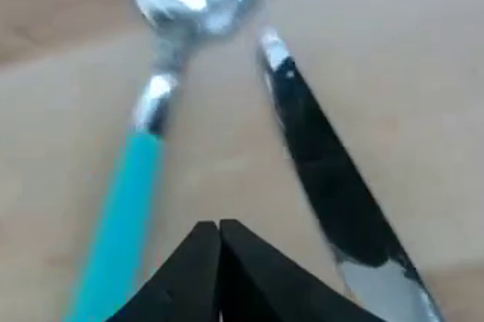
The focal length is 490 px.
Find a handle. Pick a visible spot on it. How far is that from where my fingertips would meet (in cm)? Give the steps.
Where the fingertips would meet: pixel (222, 243), depth ≈ 11.0 cm
Handle: pixel (105, 287), depth ≈ 15.0 cm
Forward = object depth − fingertip depth = 15.0 − 11.0 = 4.0 cm
Right of the fingertips ≈ -3.2 cm
Down from the fingertips ≈ 2.1 cm
Straight-line distance = √(forward² + right² + down²) = √(4.0² + (-3.2)² + 2.1²) = 5.5 cm
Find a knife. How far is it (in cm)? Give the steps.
Location: (383, 281)
Opposite edges: (314, 208), (363, 179)
Size in pixels = √((363 − 314)² + (208 − 179)²) = 57 px
Real size ≈ 1.7 cm
Distance = focal length × real size ÷ size in pixels = 490 × 1.7 ÷ 57 = 14.6 cm
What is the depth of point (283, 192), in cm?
14.7
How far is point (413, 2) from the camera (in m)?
0.140
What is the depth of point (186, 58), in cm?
14.8
